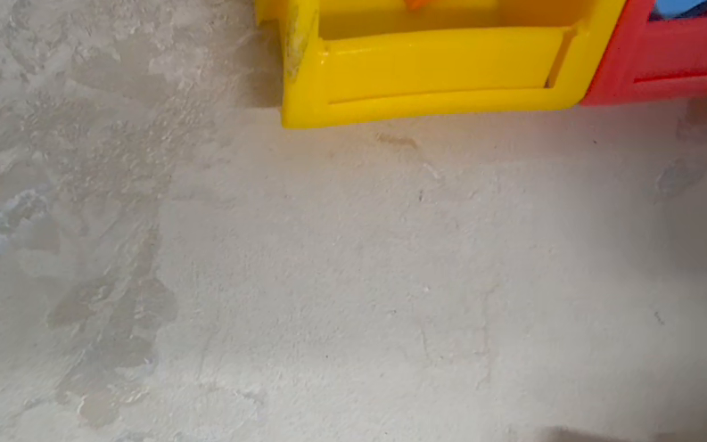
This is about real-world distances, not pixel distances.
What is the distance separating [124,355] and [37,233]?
5.5cm

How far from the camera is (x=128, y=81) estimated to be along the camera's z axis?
242mm

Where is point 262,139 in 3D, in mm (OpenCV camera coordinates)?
(-40, -30, 253)

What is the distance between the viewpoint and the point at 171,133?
0.242m

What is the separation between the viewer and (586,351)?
0.275 meters

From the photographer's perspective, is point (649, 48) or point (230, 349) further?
point (649, 48)

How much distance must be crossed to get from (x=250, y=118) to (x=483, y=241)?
0.110m

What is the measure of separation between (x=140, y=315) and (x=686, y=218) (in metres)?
0.246

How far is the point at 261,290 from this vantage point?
9.35 inches

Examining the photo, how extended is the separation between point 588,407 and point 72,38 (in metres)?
0.257

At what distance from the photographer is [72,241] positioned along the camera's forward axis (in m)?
0.219

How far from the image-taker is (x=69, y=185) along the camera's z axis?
22.4cm

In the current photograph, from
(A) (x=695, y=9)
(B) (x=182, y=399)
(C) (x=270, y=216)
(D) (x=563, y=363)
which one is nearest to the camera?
(B) (x=182, y=399)

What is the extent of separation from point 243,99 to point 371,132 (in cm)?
5.5

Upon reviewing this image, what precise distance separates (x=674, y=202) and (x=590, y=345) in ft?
0.249

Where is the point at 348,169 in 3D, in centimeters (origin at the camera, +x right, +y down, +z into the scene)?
(-0.5, -1.9, 26.1)

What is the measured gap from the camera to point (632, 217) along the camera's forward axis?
11.72 inches

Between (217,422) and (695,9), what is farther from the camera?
(695,9)

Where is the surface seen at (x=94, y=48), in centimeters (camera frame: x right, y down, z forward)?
(-10.6, -6.5, 24.1)

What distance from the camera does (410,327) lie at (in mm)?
253

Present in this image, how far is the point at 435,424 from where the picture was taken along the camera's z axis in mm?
246

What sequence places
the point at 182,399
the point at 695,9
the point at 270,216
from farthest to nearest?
the point at 695,9, the point at 270,216, the point at 182,399

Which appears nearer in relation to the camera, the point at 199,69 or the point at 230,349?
the point at 230,349
